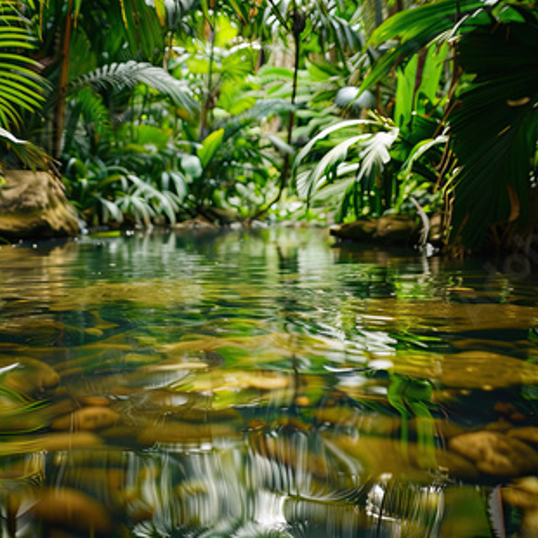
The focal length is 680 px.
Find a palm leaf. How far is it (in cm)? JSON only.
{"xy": [500, 122], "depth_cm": 231.2}
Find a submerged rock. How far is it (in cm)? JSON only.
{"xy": [498, 453], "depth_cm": 95.5}
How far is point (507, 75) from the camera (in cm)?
232.0
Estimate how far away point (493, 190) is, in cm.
231.2
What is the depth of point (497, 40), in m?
2.321
